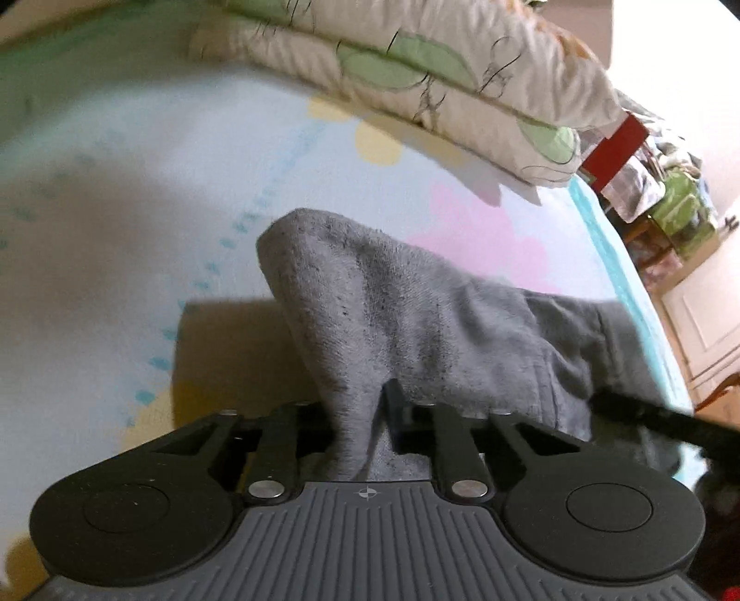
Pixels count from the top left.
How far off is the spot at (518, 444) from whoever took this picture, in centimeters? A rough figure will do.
7 centimeters
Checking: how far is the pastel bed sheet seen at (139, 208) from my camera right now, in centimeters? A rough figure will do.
18 centimeters
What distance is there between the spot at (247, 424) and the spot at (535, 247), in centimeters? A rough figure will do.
41 centimeters
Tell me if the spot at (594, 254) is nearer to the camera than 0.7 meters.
Yes
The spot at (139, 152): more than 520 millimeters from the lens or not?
No
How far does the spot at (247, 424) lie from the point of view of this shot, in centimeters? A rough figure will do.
9 centimeters
